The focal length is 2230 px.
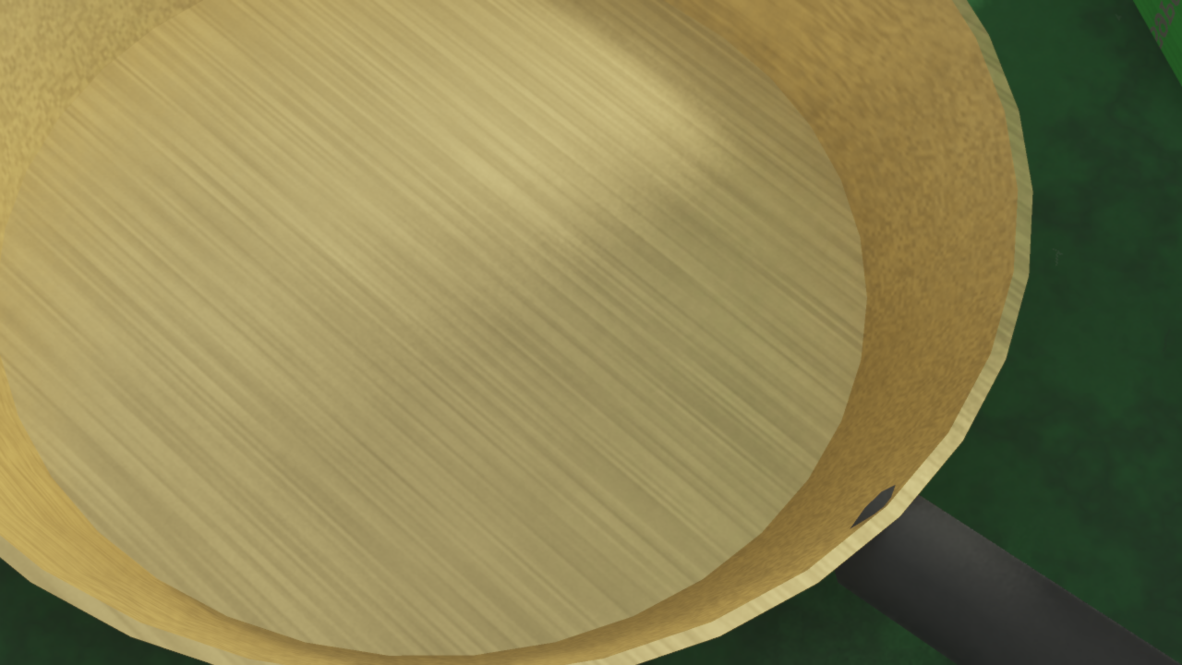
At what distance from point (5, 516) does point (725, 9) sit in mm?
208

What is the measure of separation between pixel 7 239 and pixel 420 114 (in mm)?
95

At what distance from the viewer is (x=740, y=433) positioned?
459mm

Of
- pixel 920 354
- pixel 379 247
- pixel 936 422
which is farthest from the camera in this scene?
pixel 379 247

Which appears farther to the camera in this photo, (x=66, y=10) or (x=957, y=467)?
(x=66, y=10)

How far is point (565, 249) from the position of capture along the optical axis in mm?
483

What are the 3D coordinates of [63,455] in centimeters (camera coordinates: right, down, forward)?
(-10.6, 2.5, 44.8)

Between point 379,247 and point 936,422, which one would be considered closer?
point 936,422

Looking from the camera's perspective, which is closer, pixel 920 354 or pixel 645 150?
pixel 920 354

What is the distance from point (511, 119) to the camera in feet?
1.648

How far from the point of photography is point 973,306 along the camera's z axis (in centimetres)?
44.1

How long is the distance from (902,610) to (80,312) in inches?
7.26

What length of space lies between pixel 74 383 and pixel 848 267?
0.545ft

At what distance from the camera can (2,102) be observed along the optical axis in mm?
482

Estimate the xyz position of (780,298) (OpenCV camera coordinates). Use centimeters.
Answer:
(4.1, -0.7, 47.8)

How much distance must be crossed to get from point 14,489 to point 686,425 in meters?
0.135

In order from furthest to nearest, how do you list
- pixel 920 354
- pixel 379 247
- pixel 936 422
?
pixel 379 247
pixel 920 354
pixel 936 422

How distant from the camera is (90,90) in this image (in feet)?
1.643

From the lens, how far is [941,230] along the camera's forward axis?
0.464m

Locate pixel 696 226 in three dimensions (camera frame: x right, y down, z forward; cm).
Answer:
(2.3, -2.3, 48.8)

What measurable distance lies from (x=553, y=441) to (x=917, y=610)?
0.302ft

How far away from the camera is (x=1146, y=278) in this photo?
492mm

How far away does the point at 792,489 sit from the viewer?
1.483 feet
